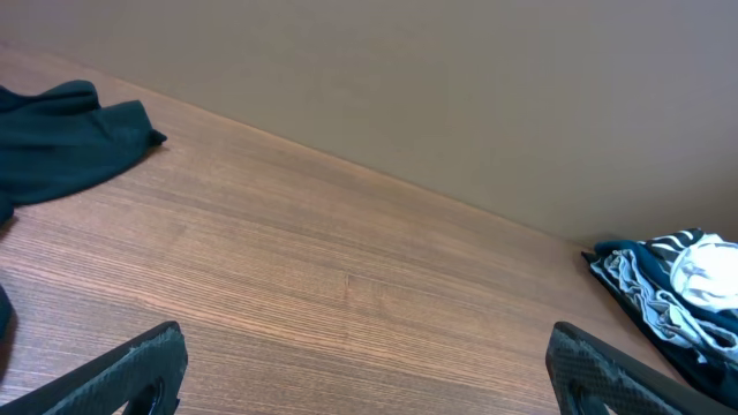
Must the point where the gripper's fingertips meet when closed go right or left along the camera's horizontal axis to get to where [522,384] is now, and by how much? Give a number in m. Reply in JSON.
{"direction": "right", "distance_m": 0.149}

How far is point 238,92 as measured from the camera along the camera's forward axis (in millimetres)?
558

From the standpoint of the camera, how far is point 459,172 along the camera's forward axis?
64.5cm

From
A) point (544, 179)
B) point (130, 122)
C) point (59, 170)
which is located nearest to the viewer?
point (59, 170)

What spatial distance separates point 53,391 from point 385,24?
53.8 cm

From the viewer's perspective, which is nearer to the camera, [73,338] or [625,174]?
[73,338]

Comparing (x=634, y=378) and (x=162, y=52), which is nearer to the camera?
(x=634, y=378)

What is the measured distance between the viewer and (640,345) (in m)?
0.515

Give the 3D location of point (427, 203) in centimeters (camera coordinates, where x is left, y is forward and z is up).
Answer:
(-9.4, 61.4, 0.8)

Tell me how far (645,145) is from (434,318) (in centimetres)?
51.6

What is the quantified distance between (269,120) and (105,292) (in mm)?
376

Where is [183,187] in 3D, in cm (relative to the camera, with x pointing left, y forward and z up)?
(19.7, 39.6, 2.3)

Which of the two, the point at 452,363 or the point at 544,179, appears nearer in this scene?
the point at 452,363

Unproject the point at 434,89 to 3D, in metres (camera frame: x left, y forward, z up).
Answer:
(-0.097, 0.564, 0.180)

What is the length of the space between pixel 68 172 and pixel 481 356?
42.5 cm

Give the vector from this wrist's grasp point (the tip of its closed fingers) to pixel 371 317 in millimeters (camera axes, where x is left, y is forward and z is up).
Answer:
(-3, 256, -69)

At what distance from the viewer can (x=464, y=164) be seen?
25.07 inches

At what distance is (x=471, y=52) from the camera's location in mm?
536

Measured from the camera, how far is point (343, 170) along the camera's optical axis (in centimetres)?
58.9

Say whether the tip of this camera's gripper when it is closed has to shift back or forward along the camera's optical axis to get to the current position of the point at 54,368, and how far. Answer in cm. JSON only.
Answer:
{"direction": "forward", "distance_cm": 12.0}

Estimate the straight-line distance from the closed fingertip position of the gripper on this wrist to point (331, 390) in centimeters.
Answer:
20.6

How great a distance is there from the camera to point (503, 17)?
20.14 inches

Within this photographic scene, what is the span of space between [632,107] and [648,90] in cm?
3.1

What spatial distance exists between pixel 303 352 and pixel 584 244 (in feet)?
2.180

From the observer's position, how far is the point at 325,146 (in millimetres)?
611

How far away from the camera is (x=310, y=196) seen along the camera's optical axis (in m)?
0.485

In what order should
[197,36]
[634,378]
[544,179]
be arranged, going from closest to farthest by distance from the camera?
[634,378], [197,36], [544,179]
